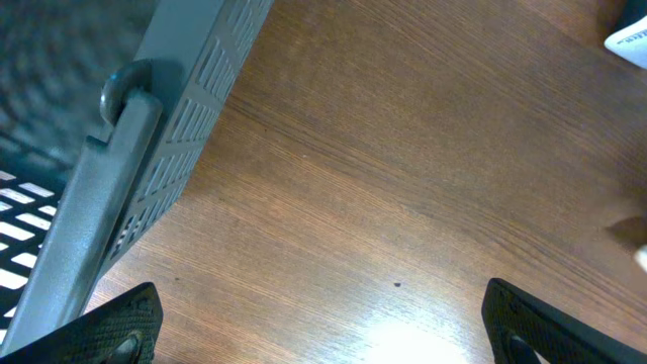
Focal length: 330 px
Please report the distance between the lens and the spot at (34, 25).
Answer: Approximately 32.7 centimeters
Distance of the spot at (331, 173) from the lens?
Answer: Approximately 38.2 centimeters
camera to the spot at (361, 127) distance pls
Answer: Approximately 38.0 centimeters
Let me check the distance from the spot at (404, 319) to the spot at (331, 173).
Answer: Approximately 20.7 centimeters
